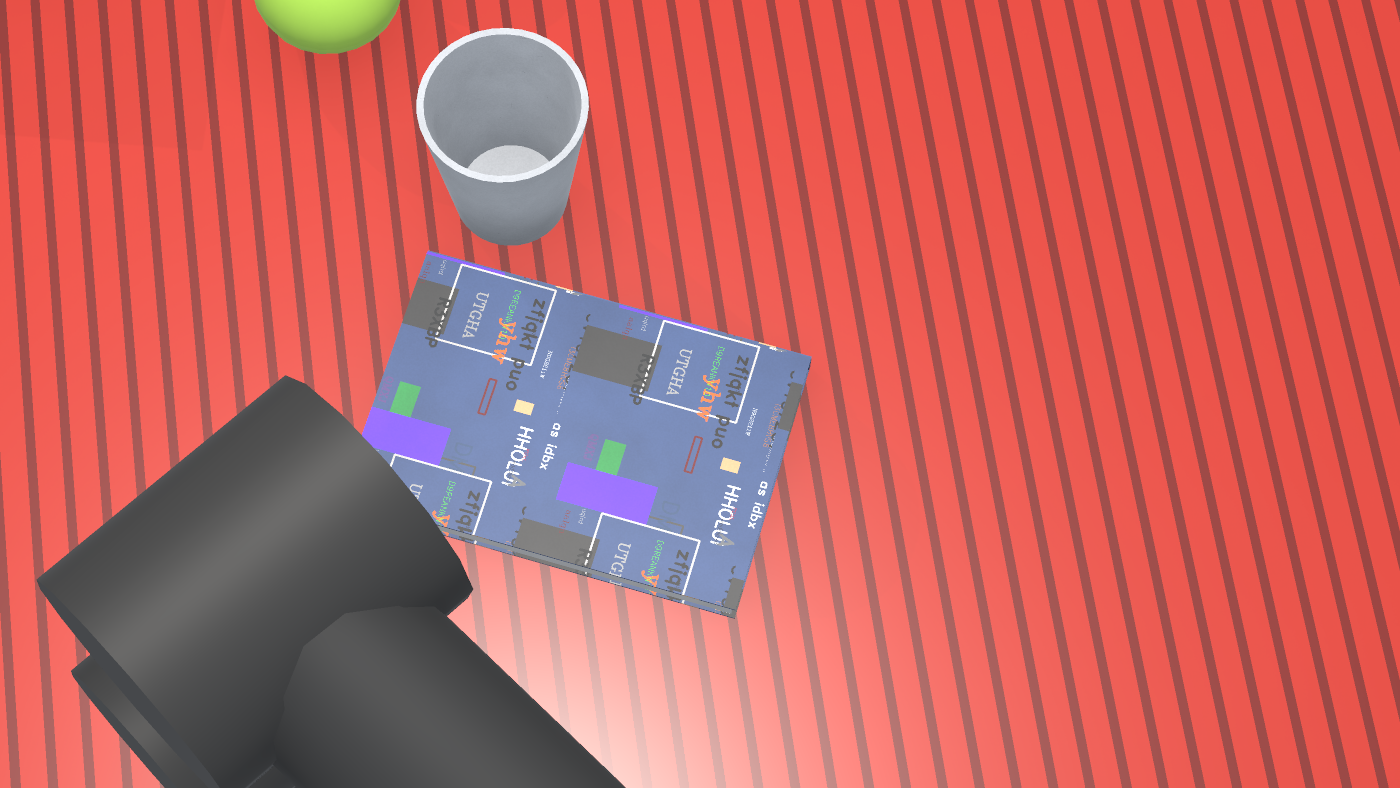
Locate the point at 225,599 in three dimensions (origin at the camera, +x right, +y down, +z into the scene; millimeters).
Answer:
(-125, 54, 769)

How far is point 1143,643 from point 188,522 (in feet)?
1.849

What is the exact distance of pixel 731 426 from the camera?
1252 millimetres

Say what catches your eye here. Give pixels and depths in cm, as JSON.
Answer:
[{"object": "cup", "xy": [505, 130], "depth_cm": 129.8}]

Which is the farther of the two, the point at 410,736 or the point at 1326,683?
the point at 1326,683

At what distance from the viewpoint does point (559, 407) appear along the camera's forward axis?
125.4 centimetres

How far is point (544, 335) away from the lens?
1266 mm

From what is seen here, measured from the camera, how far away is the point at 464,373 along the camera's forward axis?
4.129 ft

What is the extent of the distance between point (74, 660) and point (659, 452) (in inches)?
10.26

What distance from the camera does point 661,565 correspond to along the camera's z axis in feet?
4.032

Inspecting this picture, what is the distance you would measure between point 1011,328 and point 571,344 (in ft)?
0.637

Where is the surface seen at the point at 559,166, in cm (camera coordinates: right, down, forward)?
(-5.9, -9.5, 121.8)

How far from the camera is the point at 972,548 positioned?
1.248 metres

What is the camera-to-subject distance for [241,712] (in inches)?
30.44

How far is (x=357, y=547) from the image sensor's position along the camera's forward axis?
780 mm

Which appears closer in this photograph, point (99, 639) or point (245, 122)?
point (99, 639)

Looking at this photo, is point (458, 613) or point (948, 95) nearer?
point (458, 613)

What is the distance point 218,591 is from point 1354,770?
0.609 m
